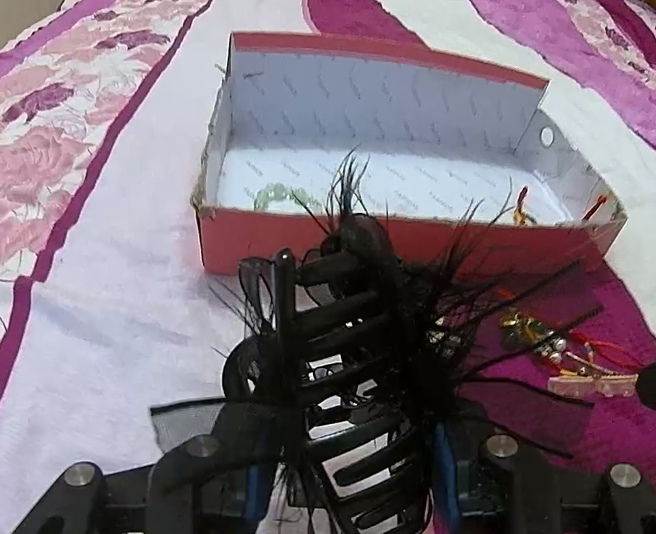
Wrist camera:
Q: distance point <93, 444> and point <58, 78>
Use centimeters.
A: 44.3 cm
Q: Need the farther of point <114, 197> and point <254, 157> from the camera.
A: point <254, 157>
Q: Tell me how far into the scene point <93, 444> sits, measured from the camera. Use centimeters.
A: 15.0 cm
Q: What's the distance between point <421, 405> and point <254, 157>? Use centimeters.
A: 25.7 cm
Q: which is deeper point <648, 275> or point <421, 405>
A: point <648, 275>
Q: Depth-wise, which is further back, point <560, 89> or point <58, 78>?
A: point <560, 89>
